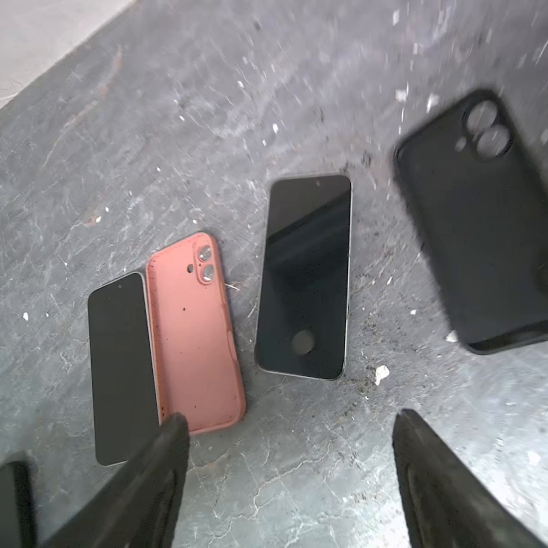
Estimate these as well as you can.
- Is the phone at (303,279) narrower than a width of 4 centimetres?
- No.
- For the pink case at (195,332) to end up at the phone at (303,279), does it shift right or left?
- Right.
